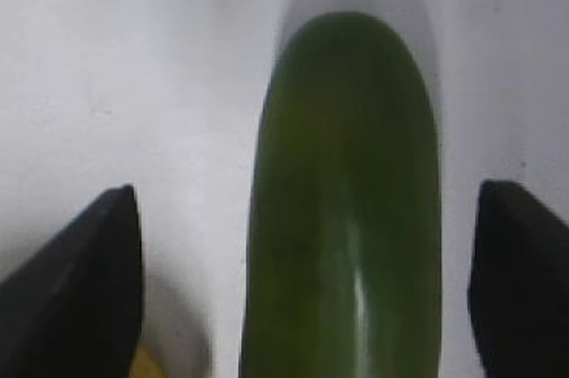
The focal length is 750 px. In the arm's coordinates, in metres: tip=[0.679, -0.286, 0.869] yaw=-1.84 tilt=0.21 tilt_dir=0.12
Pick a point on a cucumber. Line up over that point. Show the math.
Cucumber: pixel (340, 261)
Going straight down, the gripper lands at: (314, 170)
Gap right in the image ~ 0.005 m
Gap up in the image ~ -0.018 m
Image right, in the arm's axes = (cos(yaw), sin(yaw)) = (cos(-1.84), sin(-1.84)) = (-0.266, -0.964)
Image up, in the arm's axes = (-sin(yaw), cos(yaw)) = (0.964, -0.266)
Move = gap right * image right + gap up * image up = 0.005 * (-0.266, -0.964) + (-0.018) * (0.964, -0.266) = (-0.019, 0.000) m
Target = tip + move = (0.679, -0.286) + (-0.019, 0.000) = (0.660, -0.286) m
Distance to move = sqrt((-0.019)**2 + 0.000**2) = 0.019 m
Lined up to begin with (within 0.02 m)? 0.019 < 0.02, so yes
